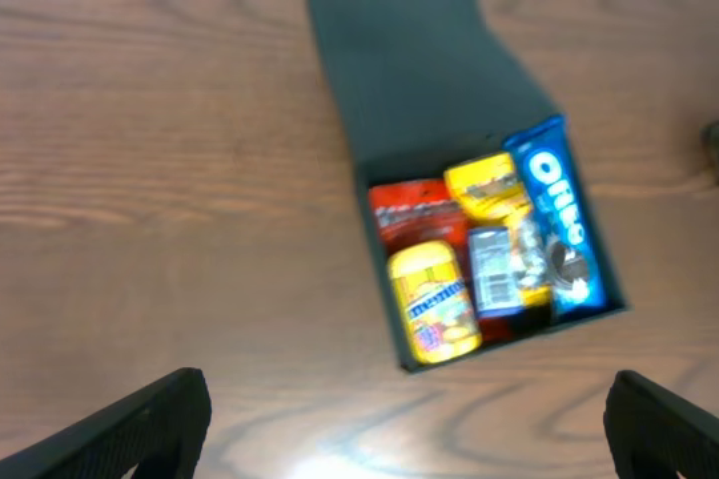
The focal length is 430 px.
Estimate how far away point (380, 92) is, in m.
0.45
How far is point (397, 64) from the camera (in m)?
0.48
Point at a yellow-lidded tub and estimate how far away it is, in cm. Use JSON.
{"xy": [434, 305], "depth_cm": 33.7}
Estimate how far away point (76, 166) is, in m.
0.42
